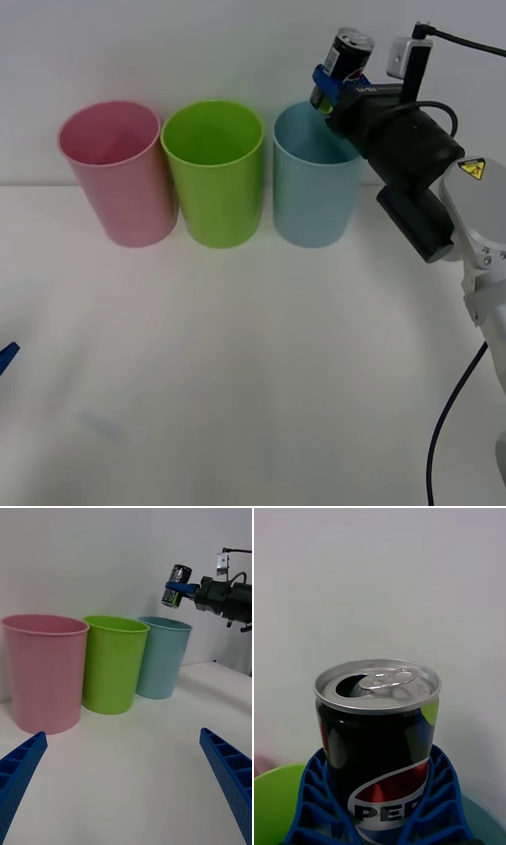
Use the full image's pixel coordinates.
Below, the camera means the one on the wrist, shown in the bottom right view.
Q: Could you work out the distance between the spot at (326, 629) and the spot at (355, 510)? (in mm) Number only.
A: 106
Q: Could you work out the distance between the spot at (427, 616) and the spot at (309, 668)? (in mm) Number only.
A: 151
Q: Could you work out the distance between the spot at (336, 601) and the spot at (280, 611)? (in mm) Number only.
A: 79
Q: Is the spot at (309, 668) located more distant from the camera compared to the spot at (336, 601)? (Y/N)
A: Y
Q: Let me know the depth of the spot at (363, 577). (in mm) Number only.
A: 182
Q: How much further from the lens than the spot at (427, 616) is the spot at (326, 629)? (in mm) Number only.
A: 45
